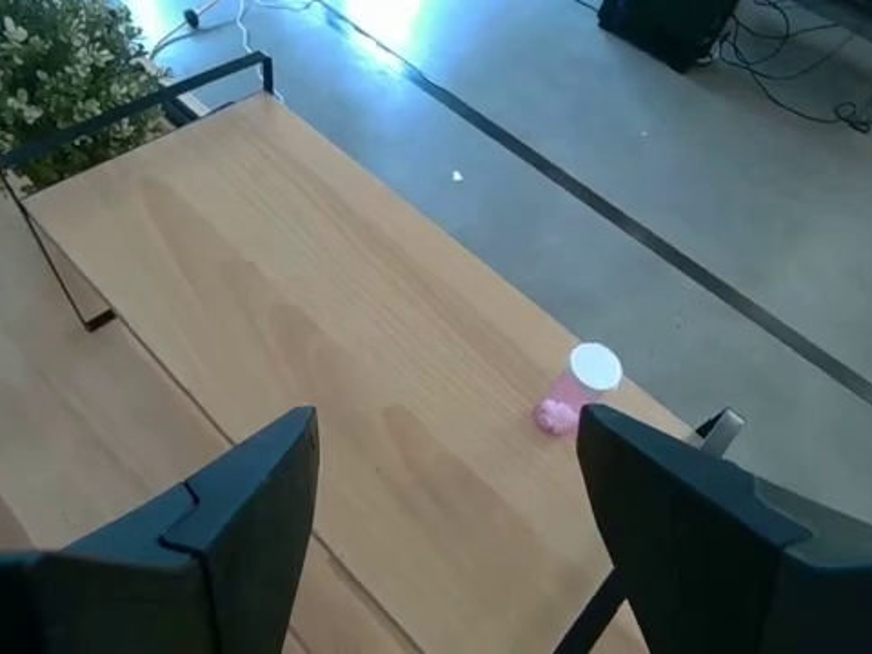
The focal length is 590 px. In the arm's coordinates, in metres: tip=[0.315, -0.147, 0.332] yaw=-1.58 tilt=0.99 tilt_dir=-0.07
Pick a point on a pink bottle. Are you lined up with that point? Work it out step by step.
Pink bottle: pixel (591, 378)
Spot straight below the gripper: (382, 619)
Offset right in the image ≈ 0.093 m
Offset up in the image ≈ 0.096 m
Image right, in the arm's axes = (cos(yaw), sin(yaw)) = (cos(-1.58), sin(-1.58)) = (-0.009, -1.000)
Image up, in the arm's axes = (-sin(yaw), cos(yaw)) = (1.000, -0.009)
Move = offset right × image right + offset up × image up = 0.093 × (-0.009, -1.000) + 0.096 × (1.000, -0.009) = (0.095, -0.094) m
Target = tip + move = (0.315, -0.147) + (0.095, -0.094) = (0.410, -0.241) m
Length of the move = √(0.095² + (-0.094)²) = 0.134 m
Lined up (within 0.02 m)? 0.134 ≥ 0.02, so no
